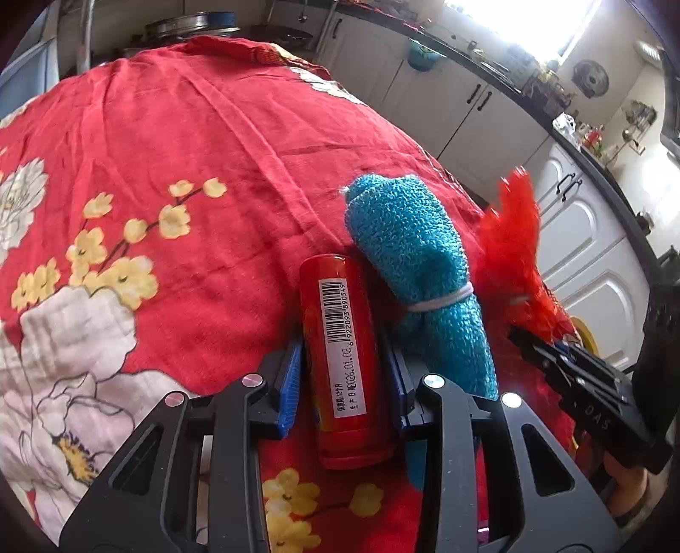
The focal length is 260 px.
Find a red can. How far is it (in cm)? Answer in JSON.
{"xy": [355, 434], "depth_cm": 8.4}
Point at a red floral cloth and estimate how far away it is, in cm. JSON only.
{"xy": [171, 185], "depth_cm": 12.8}
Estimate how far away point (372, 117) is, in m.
0.26
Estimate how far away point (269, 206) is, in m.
0.14
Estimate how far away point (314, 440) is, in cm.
9.4
